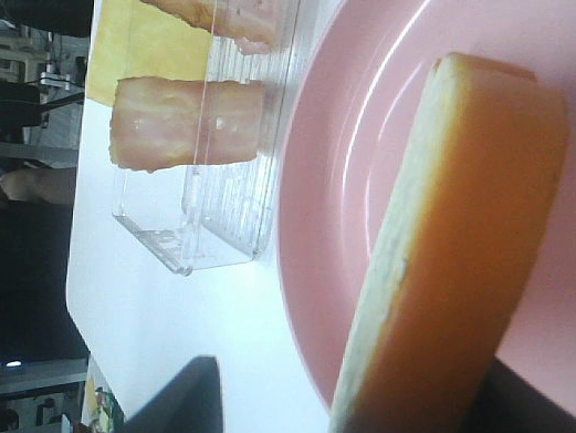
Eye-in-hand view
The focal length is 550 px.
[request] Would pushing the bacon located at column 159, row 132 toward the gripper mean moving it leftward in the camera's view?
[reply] no
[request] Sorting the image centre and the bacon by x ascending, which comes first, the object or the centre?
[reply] the object
